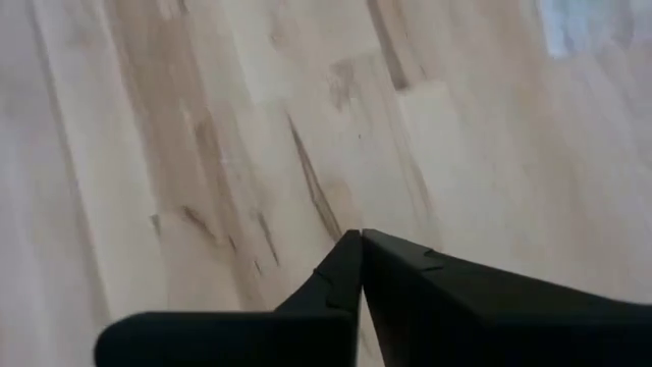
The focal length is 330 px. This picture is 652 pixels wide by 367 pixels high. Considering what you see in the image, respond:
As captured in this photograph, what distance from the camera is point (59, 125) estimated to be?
225 mm

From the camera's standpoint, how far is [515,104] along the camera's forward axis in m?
0.199

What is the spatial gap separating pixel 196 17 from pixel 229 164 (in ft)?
0.338

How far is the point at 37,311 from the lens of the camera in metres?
0.219

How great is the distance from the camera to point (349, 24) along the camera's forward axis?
21.1cm

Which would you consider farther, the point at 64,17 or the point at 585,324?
the point at 64,17

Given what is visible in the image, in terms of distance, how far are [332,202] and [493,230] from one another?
98 mm

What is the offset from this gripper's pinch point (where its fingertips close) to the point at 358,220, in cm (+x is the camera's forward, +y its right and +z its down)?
(9.5, 0.8, 0.3)

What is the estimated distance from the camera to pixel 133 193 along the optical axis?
21.8 centimetres

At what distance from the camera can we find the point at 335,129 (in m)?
0.208

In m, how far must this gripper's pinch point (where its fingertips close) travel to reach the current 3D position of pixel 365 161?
0.103

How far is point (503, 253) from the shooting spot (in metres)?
0.196

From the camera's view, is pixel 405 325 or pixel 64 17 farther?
pixel 64 17

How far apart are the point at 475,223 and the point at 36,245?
28.9 cm

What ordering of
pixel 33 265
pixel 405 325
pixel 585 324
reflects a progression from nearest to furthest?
pixel 585 324 < pixel 405 325 < pixel 33 265

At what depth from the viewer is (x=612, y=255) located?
0.190 meters

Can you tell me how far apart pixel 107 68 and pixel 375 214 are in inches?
8.14

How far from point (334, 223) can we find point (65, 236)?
18.2 centimetres

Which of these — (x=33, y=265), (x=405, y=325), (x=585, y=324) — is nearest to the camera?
(x=585, y=324)

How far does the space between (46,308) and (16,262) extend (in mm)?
38

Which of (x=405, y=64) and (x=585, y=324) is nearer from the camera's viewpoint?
(x=585, y=324)

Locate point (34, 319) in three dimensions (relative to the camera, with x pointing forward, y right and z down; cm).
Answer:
(21.9, -19.7, 9.0)

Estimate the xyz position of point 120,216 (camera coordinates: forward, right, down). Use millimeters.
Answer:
(218, -138, 21)

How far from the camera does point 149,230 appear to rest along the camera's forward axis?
0.216m

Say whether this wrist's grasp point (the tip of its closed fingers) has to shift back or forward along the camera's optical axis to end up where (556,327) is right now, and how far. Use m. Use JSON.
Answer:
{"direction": "back", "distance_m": 0.075}

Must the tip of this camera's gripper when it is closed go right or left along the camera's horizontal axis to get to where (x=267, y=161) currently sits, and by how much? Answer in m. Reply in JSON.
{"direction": "left", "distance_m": 0.049}

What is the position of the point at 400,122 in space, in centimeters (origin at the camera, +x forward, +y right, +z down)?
(20.5, 4.5, -3.9)
